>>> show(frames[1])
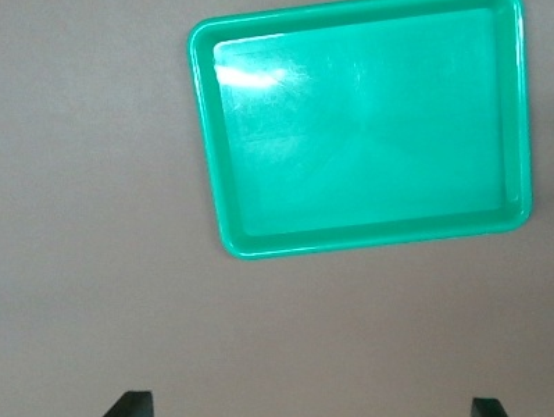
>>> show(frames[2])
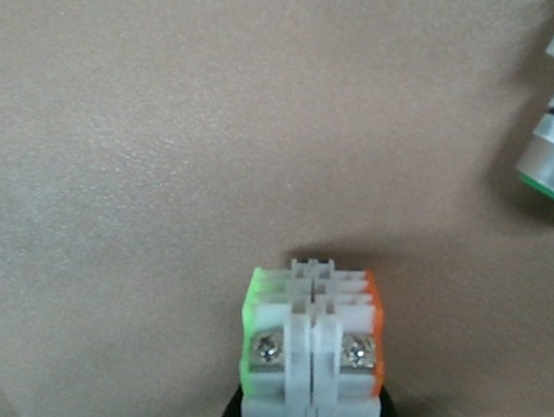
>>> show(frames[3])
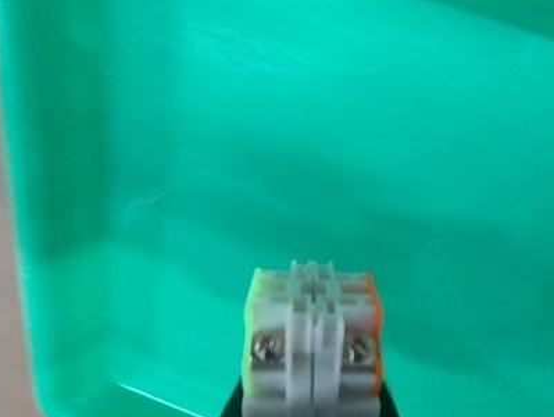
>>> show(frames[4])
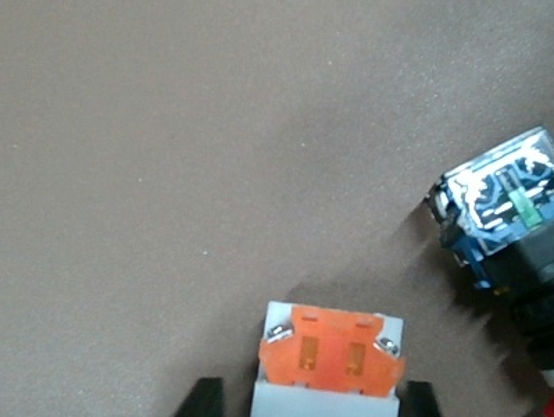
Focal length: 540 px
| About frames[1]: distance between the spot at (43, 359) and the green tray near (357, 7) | 55 centimetres |
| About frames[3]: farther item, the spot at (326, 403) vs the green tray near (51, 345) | the green tray near (51, 345) |
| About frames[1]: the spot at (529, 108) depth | 55 centimetres |
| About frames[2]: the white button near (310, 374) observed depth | 12 centimetres |
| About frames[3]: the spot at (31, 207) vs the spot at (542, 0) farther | the spot at (31, 207) |
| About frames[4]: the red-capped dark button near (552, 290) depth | 13 centimetres |
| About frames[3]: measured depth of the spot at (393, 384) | 21 centimetres |
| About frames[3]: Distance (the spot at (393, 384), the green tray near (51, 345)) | 15 centimetres |
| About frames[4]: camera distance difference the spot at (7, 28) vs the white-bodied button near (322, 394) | 5 centimetres |
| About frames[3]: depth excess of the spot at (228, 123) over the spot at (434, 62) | 3 centimetres |
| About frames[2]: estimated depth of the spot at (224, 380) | 16 centimetres |
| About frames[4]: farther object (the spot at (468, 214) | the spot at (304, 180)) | the spot at (304, 180) |
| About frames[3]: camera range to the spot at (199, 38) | 17 centimetres |
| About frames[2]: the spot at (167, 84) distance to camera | 14 centimetres |
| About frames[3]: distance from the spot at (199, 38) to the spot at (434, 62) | 7 centimetres |
